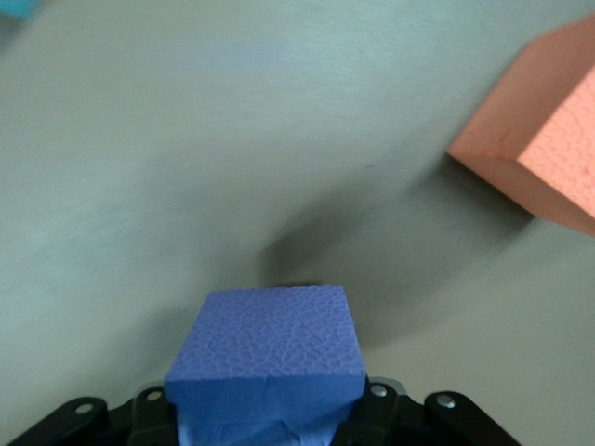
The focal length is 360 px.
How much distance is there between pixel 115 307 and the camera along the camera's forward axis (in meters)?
0.19

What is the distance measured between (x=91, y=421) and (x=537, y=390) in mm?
227

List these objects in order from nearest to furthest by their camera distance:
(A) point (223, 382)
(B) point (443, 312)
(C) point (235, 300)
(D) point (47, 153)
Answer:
1. (A) point (223, 382)
2. (C) point (235, 300)
3. (D) point (47, 153)
4. (B) point (443, 312)

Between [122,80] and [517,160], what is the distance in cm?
16.4

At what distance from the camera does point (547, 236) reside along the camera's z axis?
0.18 meters

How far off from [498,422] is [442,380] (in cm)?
4.7

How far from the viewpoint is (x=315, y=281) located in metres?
0.19

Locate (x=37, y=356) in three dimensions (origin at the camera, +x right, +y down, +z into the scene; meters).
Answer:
(-0.149, 0.075, 0.202)

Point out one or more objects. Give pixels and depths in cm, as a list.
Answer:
- purple foam cube (270, 348): 11.5 cm

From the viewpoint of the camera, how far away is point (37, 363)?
8.02 inches

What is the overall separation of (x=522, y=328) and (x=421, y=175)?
0.10 meters

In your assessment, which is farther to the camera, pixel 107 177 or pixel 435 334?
pixel 435 334

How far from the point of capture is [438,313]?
19.3 centimetres

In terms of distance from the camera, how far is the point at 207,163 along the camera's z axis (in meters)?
0.17

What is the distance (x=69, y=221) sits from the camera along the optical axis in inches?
7.11

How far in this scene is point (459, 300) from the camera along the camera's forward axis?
0.19m

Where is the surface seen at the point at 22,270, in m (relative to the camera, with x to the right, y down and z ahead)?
(-0.146, 0.024, 0.188)

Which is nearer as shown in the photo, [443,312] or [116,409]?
[116,409]
